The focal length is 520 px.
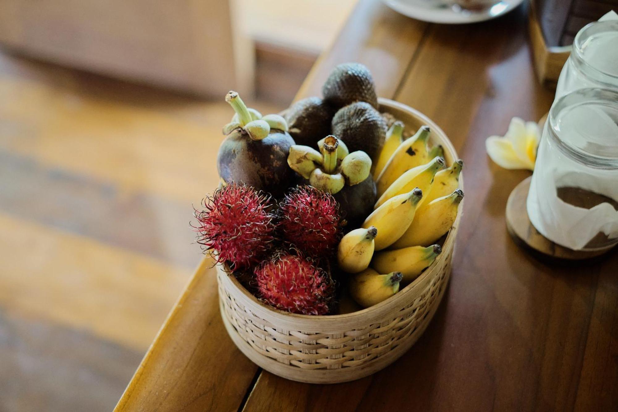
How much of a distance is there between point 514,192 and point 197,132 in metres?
1.10

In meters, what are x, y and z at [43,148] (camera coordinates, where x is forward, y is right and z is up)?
(1.57, -0.80, 0.17)

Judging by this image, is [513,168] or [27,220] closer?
[513,168]

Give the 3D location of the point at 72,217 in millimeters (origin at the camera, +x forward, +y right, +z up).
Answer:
(1400, -637, -31)

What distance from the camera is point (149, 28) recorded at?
5.29ft

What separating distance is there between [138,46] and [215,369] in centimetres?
137

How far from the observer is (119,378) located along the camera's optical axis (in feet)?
3.70

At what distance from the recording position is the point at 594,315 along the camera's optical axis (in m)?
0.61

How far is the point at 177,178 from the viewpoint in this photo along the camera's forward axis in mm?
1481

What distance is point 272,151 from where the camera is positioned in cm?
52

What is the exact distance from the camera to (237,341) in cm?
58

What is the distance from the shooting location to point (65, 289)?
49.5 inches

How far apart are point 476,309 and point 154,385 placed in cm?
38

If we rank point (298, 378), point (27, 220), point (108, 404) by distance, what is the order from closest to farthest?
point (298, 378), point (108, 404), point (27, 220)

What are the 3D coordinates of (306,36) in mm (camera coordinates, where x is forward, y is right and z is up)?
(1683, -7, 550)

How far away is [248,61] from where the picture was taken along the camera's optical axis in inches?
65.5

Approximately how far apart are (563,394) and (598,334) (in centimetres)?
9

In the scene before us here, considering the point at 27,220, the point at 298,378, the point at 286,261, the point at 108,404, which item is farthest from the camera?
the point at 27,220

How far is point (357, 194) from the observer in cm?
52

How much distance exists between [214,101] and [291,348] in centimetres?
132

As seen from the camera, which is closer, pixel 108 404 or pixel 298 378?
pixel 298 378

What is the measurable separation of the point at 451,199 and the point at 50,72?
174cm

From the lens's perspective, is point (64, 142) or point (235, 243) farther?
point (64, 142)
